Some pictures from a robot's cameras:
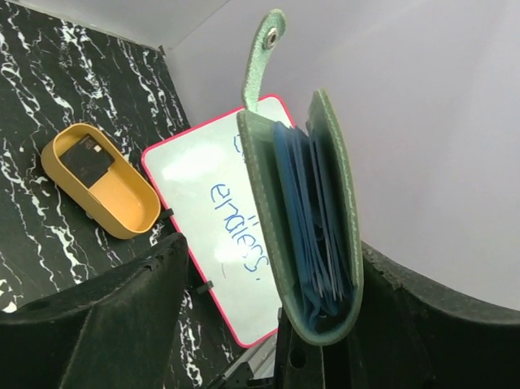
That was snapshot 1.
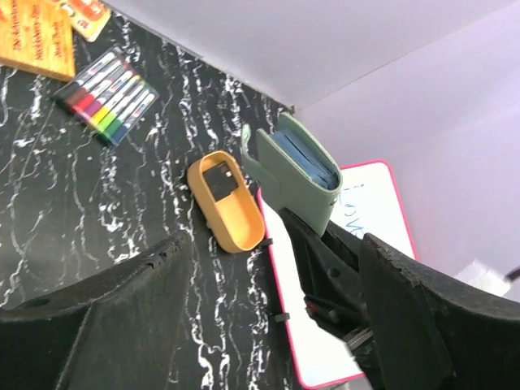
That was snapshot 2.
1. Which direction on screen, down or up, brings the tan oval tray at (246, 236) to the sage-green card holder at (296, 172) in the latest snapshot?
up
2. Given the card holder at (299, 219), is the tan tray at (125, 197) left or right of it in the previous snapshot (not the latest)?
left
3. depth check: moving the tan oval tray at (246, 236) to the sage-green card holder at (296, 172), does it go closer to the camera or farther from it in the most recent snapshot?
closer
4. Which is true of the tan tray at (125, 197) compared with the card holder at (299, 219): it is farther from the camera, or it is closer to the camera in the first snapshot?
farther
